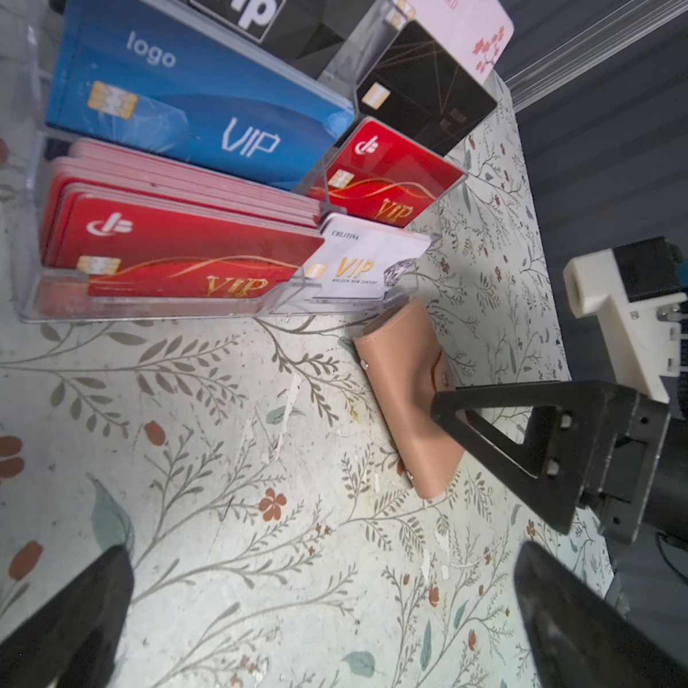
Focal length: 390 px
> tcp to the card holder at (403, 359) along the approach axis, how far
14.3 cm
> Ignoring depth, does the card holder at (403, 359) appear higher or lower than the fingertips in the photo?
higher
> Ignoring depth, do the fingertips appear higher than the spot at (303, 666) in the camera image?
yes
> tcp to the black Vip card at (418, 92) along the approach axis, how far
14.1 cm
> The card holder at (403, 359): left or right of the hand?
right
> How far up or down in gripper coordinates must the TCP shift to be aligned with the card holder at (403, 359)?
down 2.5 cm
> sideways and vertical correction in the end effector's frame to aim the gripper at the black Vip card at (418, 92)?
right 4.6 cm and up 10.5 cm
